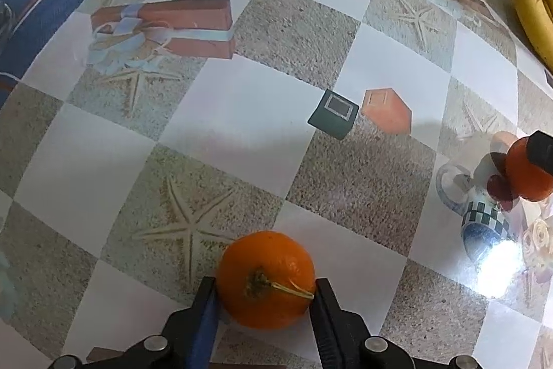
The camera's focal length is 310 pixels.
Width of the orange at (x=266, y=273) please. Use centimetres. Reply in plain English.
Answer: Edge to edge, the orange at (x=266, y=273) spans 3.4 centimeters.
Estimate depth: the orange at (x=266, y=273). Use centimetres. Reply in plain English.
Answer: The distance from the camera to the orange at (x=266, y=273) is 9.6 centimeters.
